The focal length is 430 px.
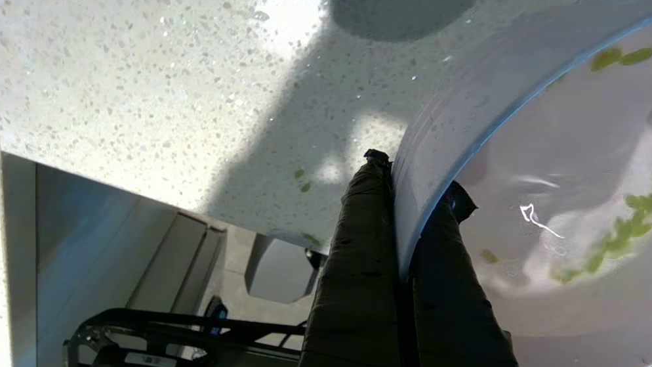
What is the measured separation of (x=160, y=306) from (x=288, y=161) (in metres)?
0.921

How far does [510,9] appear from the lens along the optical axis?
251 millimetres

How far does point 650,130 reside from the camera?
5.23 inches

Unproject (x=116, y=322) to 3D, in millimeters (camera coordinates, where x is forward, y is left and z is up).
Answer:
(362, 176, -116)

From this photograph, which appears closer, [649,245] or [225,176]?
[649,245]

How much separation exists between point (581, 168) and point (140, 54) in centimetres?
24.8

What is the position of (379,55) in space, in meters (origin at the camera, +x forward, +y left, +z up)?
(0.268, -0.033, 0.079)

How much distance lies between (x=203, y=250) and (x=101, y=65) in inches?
44.37

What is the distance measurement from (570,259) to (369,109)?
16.6 cm

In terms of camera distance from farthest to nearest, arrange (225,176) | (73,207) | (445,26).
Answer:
(73,207), (225,176), (445,26)

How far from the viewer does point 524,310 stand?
0.164 meters

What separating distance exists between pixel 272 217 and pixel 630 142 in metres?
0.247

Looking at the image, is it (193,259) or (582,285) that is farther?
(193,259)

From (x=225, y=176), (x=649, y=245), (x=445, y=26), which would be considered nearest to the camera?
(x=649, y=245)

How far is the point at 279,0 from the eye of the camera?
0.252 meters

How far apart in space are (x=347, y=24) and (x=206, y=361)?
304 mm

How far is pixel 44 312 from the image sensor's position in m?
0.497

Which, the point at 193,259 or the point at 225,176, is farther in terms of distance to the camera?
the point at 193,259

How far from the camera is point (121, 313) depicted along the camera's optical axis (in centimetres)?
37.1

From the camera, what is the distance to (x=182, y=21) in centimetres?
26.0

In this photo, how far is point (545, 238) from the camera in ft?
0.513

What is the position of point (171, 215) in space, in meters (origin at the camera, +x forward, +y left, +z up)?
(1.229, 0.434, -0.090)

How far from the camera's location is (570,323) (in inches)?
6.23
